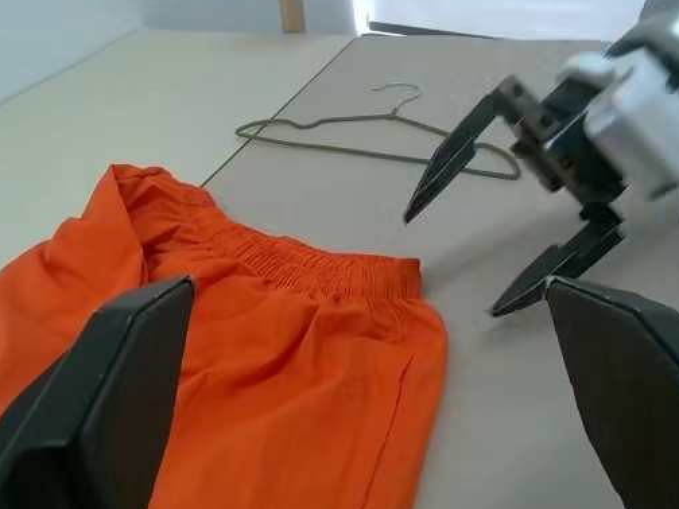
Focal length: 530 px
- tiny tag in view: 0
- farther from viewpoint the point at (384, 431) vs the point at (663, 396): the point at (384, 431)
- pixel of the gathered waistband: (307, 267)
